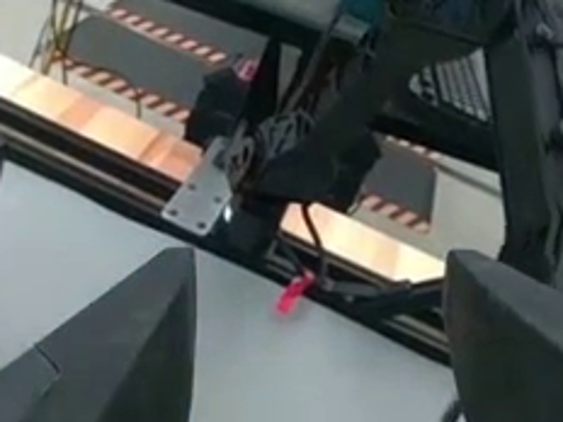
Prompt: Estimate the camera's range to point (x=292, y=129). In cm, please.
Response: 71.4 cm

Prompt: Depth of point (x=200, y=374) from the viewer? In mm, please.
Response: 657 mm

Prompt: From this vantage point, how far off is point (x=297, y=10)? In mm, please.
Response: 1011 mm

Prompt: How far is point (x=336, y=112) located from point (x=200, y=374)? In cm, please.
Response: 24.3 cm

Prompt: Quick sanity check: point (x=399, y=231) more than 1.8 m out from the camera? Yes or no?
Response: yes

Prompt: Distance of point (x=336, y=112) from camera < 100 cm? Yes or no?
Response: yes

